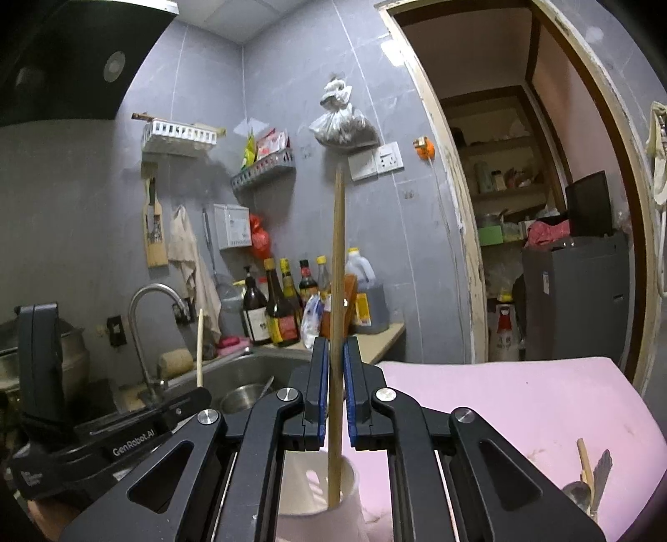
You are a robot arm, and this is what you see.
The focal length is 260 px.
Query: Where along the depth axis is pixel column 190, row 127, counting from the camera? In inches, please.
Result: The camera is 25.1 in from pixel column 190, row 127.
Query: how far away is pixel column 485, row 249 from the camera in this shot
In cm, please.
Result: Roughly 165.8 cm.
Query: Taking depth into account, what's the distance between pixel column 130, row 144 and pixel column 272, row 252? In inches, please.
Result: About 27.6 in, straight-line.
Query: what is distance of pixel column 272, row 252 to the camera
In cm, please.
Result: Its depth is about 100.8 cm.
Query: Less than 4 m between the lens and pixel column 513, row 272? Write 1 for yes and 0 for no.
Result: 1
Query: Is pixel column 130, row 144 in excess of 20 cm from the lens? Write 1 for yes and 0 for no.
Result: 1
